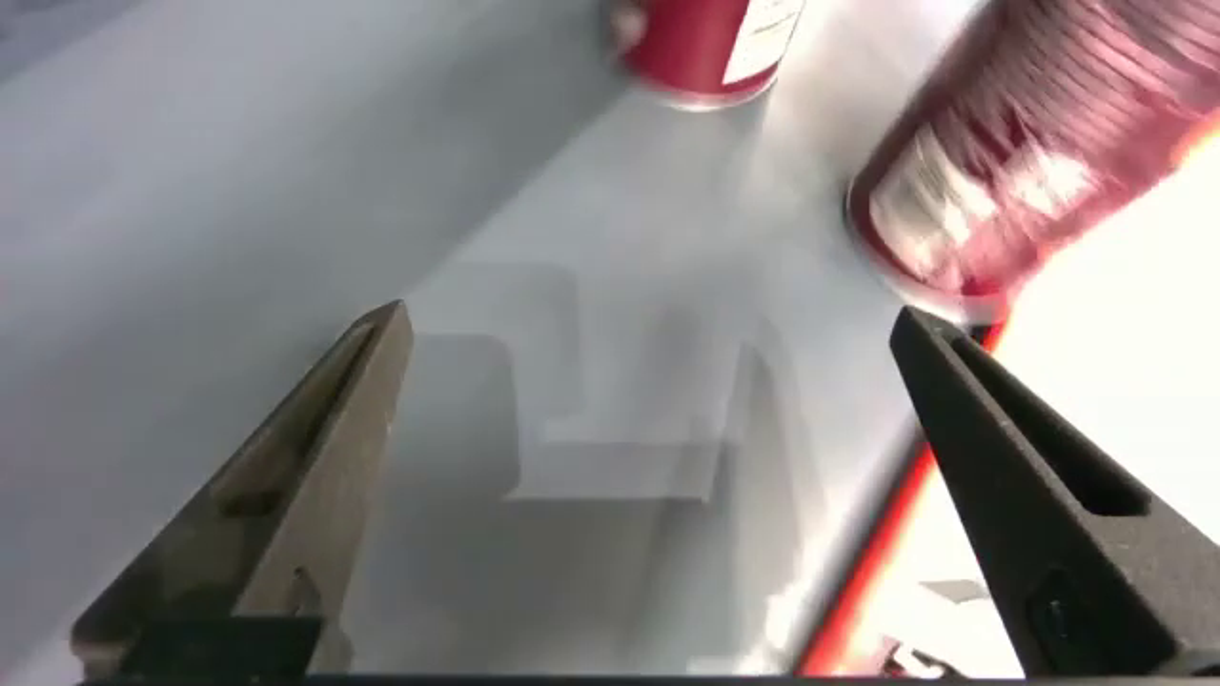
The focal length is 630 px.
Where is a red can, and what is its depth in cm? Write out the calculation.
Position in the image: (706, 48)
Endpoints: (624, 55), (784, 55)
Span in the image = 784 − 624 = 160 px
Real span ≈ 5.6 cm
Distance = focal length × real span ÷ span in the image = 630 × 5.6 ÷ 160 = 22.1 cm
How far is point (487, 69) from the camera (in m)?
0.227
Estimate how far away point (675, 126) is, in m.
0.222
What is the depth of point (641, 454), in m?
0.173
